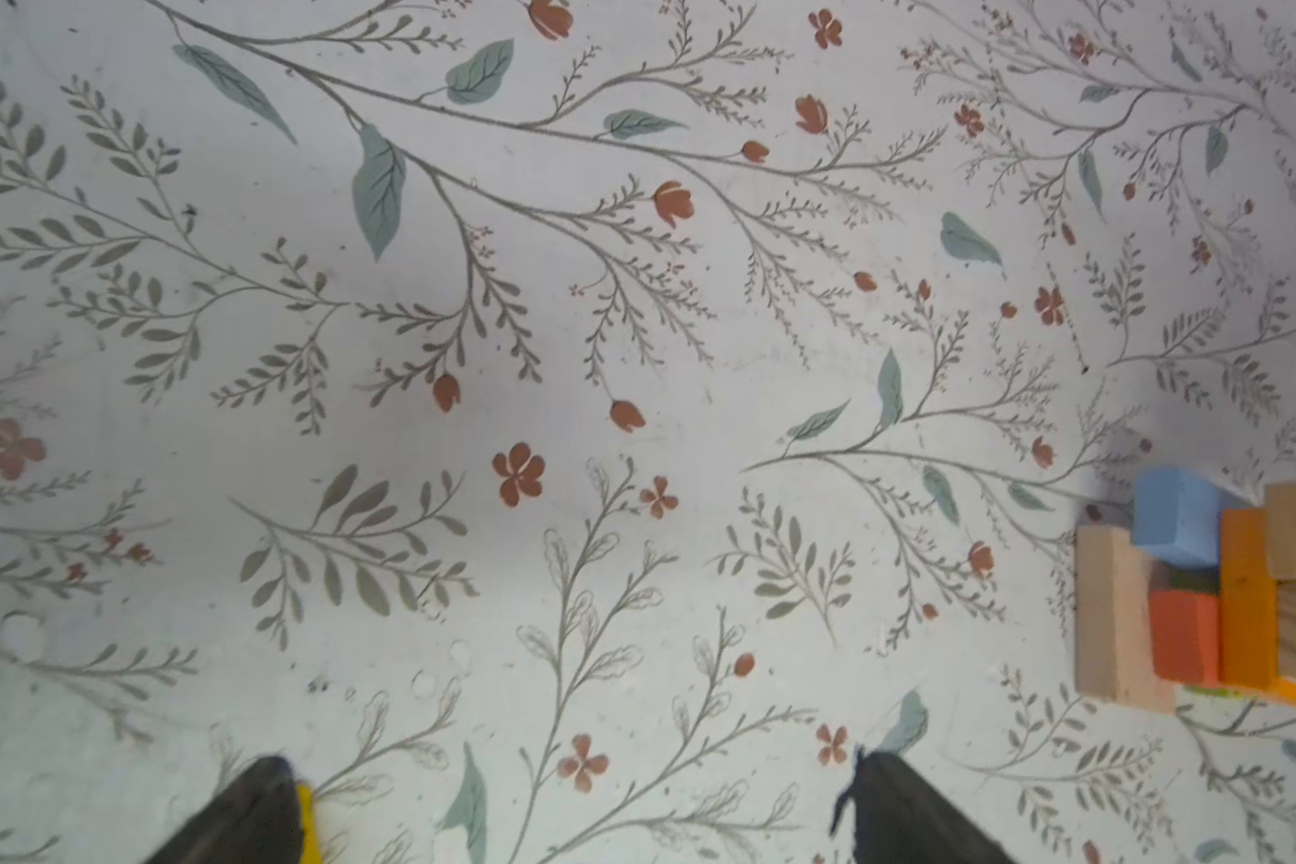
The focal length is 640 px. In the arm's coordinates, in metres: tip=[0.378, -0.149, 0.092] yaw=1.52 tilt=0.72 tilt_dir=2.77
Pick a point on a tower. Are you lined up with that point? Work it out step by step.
Tower: at (1266, 596)
Going straight down, the gripper lands at: (492, 688)
Gap right in the picture ≈ 0.253 m
Gap up in the picture ≈ 0.023 m
Picture right, in the arm's axes = (cos(yaw), sin(yaw)) = (cos(1.52), sin(1.52)) = (0.051, 0.999)
Picture up, in the arm's axes = (-sin(yaw), cos(yaw)) = (-0.999, 0.051)
Move = gap right × picture right + gap up × picture up = 0.253 × (0.051, 0.999) + 0.023 × (-0.999, 0.051) = (-0.010, 0.254) m
Goal = tip + move = (0.378, -0.149) + (-0.010, 0.254) = (0.368, 0.105) m
Length of the move = √((-0.010)² + 0.254²) = 0.254 m
Lined up (within 0.02 m)? 0.254 ≥ 0.02, so no
